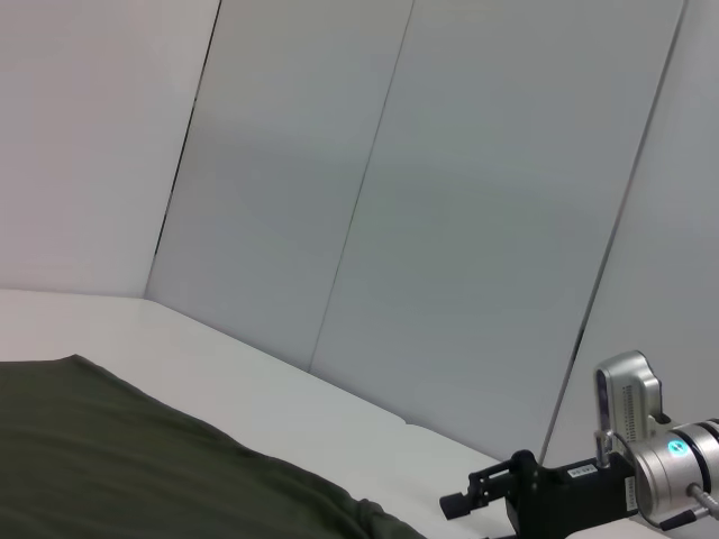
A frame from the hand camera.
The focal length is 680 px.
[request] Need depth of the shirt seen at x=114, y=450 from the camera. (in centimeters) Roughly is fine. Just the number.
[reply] 59
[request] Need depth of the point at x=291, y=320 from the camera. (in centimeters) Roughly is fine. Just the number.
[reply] 109
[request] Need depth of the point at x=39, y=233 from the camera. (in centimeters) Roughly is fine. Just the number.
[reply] 104
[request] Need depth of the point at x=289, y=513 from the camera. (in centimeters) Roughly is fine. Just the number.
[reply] 57
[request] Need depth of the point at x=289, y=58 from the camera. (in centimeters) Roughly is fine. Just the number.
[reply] 112
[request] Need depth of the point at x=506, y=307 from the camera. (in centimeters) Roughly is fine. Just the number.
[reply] 92
